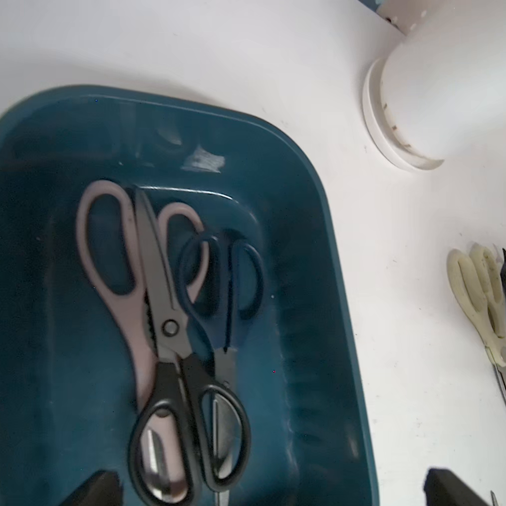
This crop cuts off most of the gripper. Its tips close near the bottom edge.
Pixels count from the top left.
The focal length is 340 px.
**Question:** How deep is the shallow teal-blue plastic storage box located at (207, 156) relative to the fingertips, in the gripper's pointing direction? [centimeters] Answer in a sentence.
**Answer:** Counting only the direction the gripper points, the shallow teal-blue plastic storage box is ahead of the jaw tips by 15.1 centimetres.

**Question:** Which way, and how far, should the hand shift sideways to be centered on the shallow teal-blue plastic storage box? [centimeters] Answer in a sentence.
**Answer:** The horizontal offset in the image from the tool tip to the shallow teal-blue plastic storage box is 3.9 centimetres left.

**Question:** Teleop question: on the wrist feed, do I drive up or down to aim at the shallow teal-blue plastic storage box? Answer in a sentence.
**Answer:** Aiming the end effector at the shallow teal-blue plastic storage box requires, in the camera image, a move up.

